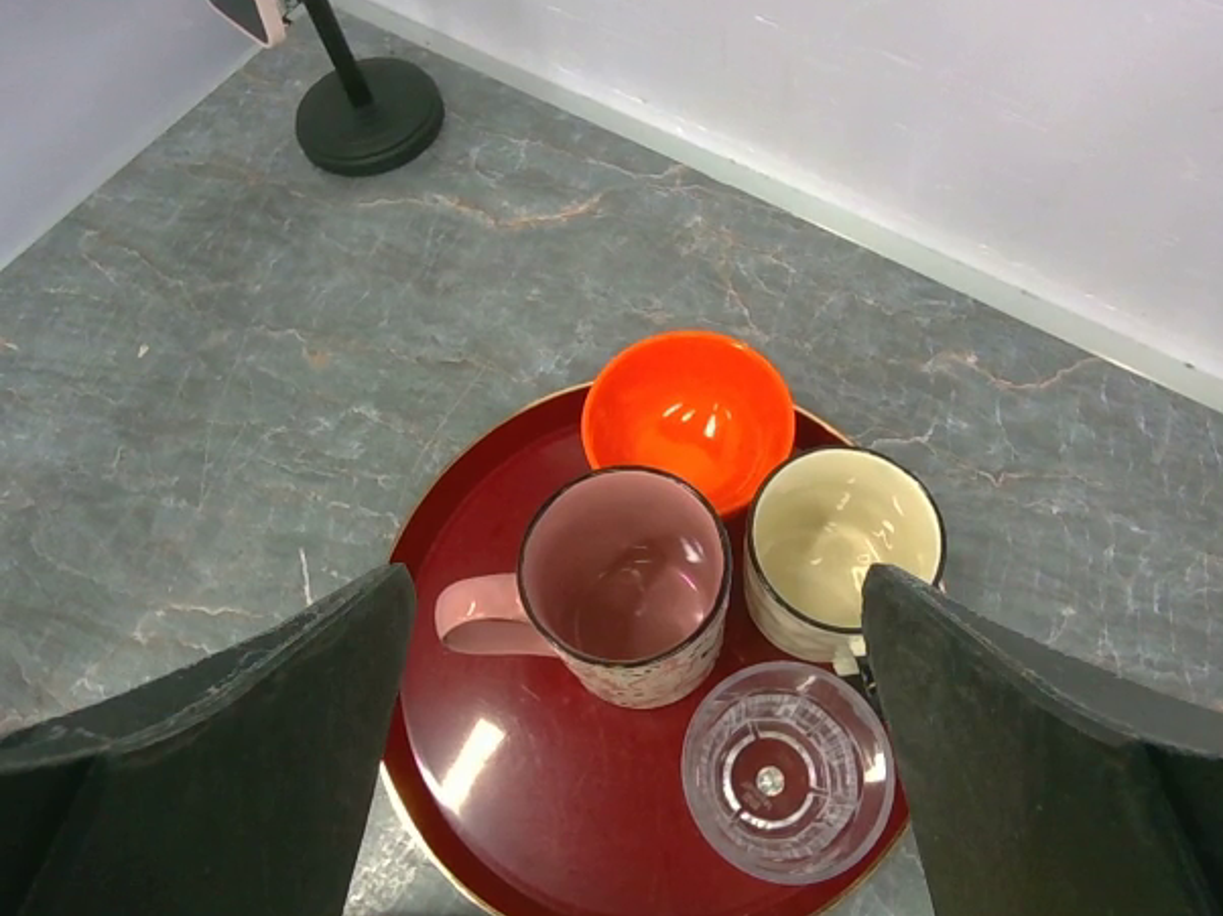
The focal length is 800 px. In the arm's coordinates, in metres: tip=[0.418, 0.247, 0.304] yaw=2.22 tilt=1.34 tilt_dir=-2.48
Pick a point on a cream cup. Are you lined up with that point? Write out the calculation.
Cream cup: pixel (838, 512)
Going straight down, the gripper lands at: (673, 768)
Offset right in the picture ≈ 0.086 m
Offset up in the picture ≈ 0.115 m
Picture right, in the arm's axes = (cos(yaw), sin(yaw)) = (cos(2.22), sin(2.22)) = (-0.605, 0.797)
Picture up, in the arm's axes = (-sin(yaw), cos(yaw)) = (-0.797, -0.605)
Move = offset right × picture right + offset up × picture up = 0.086 × (-0.605, 0.797) + 0.115 × (-0.797, -0.605) = (-0.144, -0.001) m
Goal = tip + move = (0.418, 0.247) + (-0.144, -0.001) = (0.274, 0.246) m
Length of the move = √((-0.144)² + (-0.001)²) = 0.144 m
Lined up (within 0.02 m)? 0.144 ≥ 0.02, so no
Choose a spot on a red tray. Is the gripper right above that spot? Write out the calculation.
Red tray: pixel (539, 789)
Going straight down, the gripper lands at: (673, 768)
Offset right in the picture ≈ -0.069 m
Offset up in the picture ≈ -0.009 m
Picture right, in the arm's axes = (cos(yaw), sin(yaw)) = (cos(2.22), sin(2.22)) = (-0.605, 0.797)
Picture up, in the arm's axes = (-sin(yaw), cos(yaw)) = (-0.797, -0.605)
Move = offset right × picture right + offset up × picture up = -0.069 × (-0.605, 0.797) + (-0.009) × (-0.797, -0.605) = (0.049, -0.050) m
Goal = tip + move = (0.418, 0.247) + (0.049, -0.050) = (0.467, 0.197) m
Length of the move = √(0.049² + (-0.050)²) = 0.070 m
Lined up (within 0.02 m)? 0.070 ≥ 0.02, so no
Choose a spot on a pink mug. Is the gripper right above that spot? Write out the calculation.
Pink mug: pixel (620, 585)
Going straight down, the gripper lands at: (673, 768)
Offset right in the picture ≈ -0.027 m
Offset up in the picture ≈ 0.091 m
Picture right, in the arm's axes = (cos(yaw), sin(yaw)) = (cos(2.22), sin(2.22)) = (-0.605, 0.797)
Picture up, in the arm's axes = (-sin(yaw), cos(yaw)) = (-0.797, -0.605)
Move = offset right × picture right + offset up × picture up = -0.027 × (-0.605, 0.797) + 0.091 × (-0.797, -0.605) = (-0.056, -0.077) m
Goal = tip + move = (0.418, 0.247) + (-0.056, -0.077) = (0.362, 0.170) m
Length of the move = √((-0.056)² + (-0.077)²) = 0.095 m
Lined up (within 0.02 m)? 0.095 ≥ 0.02, so no
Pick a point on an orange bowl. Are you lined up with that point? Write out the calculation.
Orange bowl: pixel (687, 403)
Going straight down, the gripper lands at: (673, 768)
Offset right in the picture ≈ 0.012 m
Offset up in the picture ≈ 0.189 m
Picture right, in the arm's axes = (cos(yaw), sin(yaw)) = (cos(2.22), sin(2.22)) = (-0.605, 0.797)
Picture up, in the arm's axes = (-sin(yaw), cos(yaw)) = (-0.797, -0.605)
Move = offset right × picture right + offset up × picture up = 0.012 × (-0.605, 0.797) + 0.189 × (-0.797, -0.605) = (-0.158, -0.105) m
Goal = tip + move = (0.418, 0.247) + (-0.158, -0.105) = (0.260, 0.142) m
Length of the move = √((-0.158)² + (-0.105)²) = 0.190 m
Lined up (within 0.02 m)? 0.190 ≥ 0.02, so no
